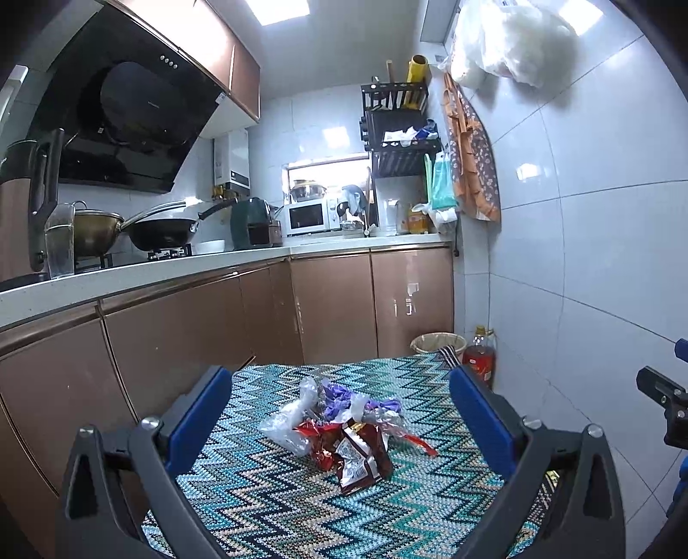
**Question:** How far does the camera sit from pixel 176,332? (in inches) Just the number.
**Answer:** 21.2

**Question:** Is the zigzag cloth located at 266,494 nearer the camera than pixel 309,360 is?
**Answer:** Yes.

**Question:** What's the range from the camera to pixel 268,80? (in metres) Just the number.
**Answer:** 1.536

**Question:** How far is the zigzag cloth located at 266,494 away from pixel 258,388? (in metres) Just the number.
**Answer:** 0.336

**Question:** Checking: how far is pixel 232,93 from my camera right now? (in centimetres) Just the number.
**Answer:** 103.3

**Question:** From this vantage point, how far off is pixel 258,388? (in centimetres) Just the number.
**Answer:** 59.9

